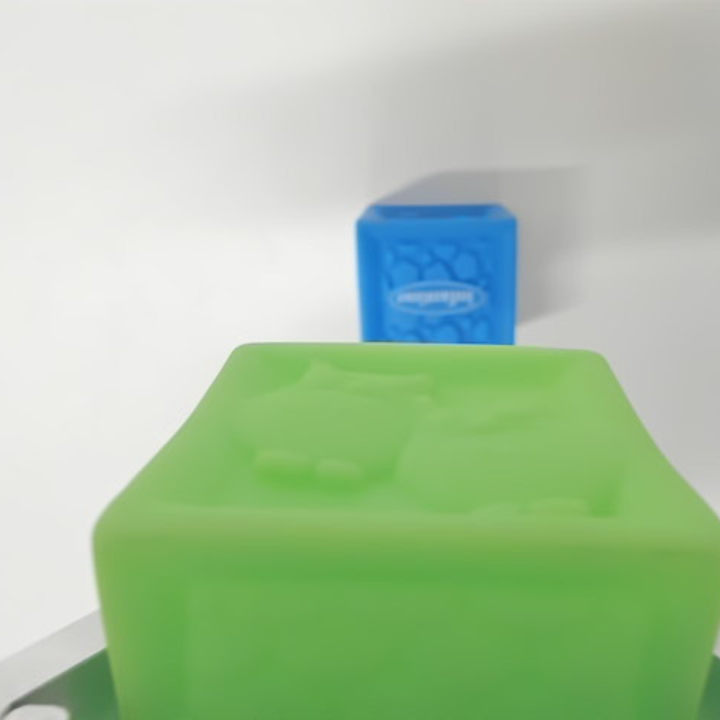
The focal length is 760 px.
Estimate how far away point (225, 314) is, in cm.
31.4
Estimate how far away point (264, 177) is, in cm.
29.8
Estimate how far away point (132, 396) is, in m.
0.325
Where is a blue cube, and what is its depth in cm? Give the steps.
Position in the image: (437, 263)
Edge pixels: (359, 273), (515, 273)
Size in the image = 515 - 359 = 156 px
Real size ~ 5.3 cm
Depth = focal length * real size / size in the image = 760 * 5.3 / 156 = 25.8 cm
